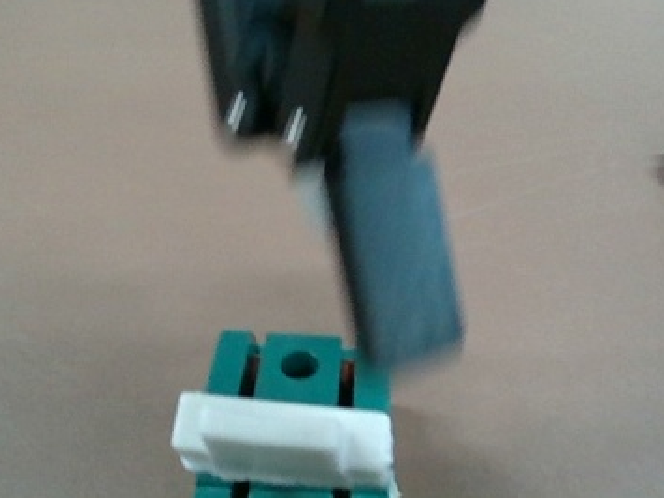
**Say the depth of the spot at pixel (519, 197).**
roughly 30.6 centimeters

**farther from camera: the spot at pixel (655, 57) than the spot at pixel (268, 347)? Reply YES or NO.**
YES

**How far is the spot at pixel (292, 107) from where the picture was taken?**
roughly 15.1 centimeters

